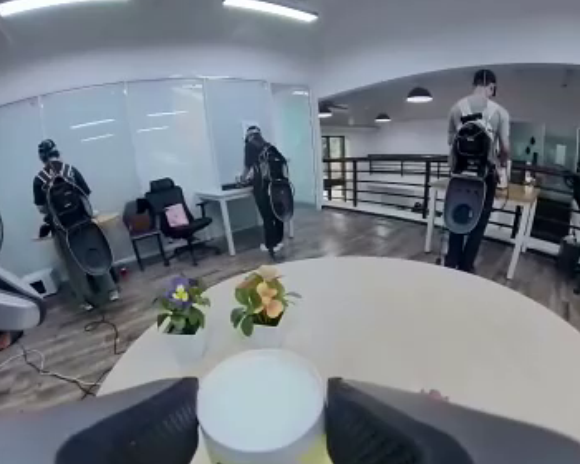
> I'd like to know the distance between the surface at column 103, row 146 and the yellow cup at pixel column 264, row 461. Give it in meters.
Straight line: 3.57 m.
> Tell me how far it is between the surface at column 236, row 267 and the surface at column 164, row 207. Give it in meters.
Around 1.23 m, point to point.
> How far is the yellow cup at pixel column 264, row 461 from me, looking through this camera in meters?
Around 0.07 m.
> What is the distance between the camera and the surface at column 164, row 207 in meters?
The camera is 2.87 m from the surface at column 164, row 207.
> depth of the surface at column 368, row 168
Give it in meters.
Somewhere near 4.49 m.
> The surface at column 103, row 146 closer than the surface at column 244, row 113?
Yes.
